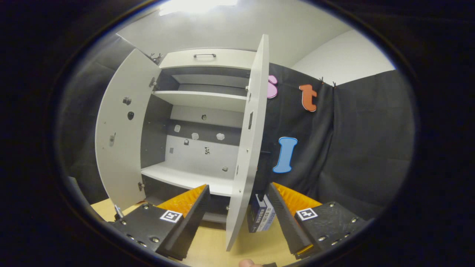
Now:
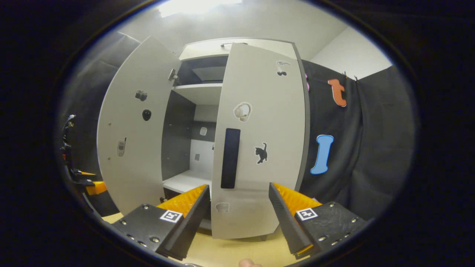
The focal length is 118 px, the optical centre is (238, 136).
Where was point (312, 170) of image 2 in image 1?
[274, 169]
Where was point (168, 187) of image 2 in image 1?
[146, 174]
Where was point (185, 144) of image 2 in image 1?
[161, 139]
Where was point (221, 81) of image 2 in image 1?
[198, 85]
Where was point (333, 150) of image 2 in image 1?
[297, 152]
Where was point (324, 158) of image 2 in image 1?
[287, 159]
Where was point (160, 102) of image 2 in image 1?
[141, 105]
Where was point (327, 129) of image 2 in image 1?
[291, 132]
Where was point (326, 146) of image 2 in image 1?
[289, 148]
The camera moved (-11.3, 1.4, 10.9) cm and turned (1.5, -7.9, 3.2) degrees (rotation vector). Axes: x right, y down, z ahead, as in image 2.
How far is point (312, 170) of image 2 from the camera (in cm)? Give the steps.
Same point in image 1: (274, 169)
Lens distortion: too large to triangulate
Estimated depth ≈ 68.4 cm
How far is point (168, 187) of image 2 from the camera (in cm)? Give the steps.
Same point in image 1: (146, 174)
Lens distortion: too large to triangulate
Estimated depth ≈ 39.4 cm
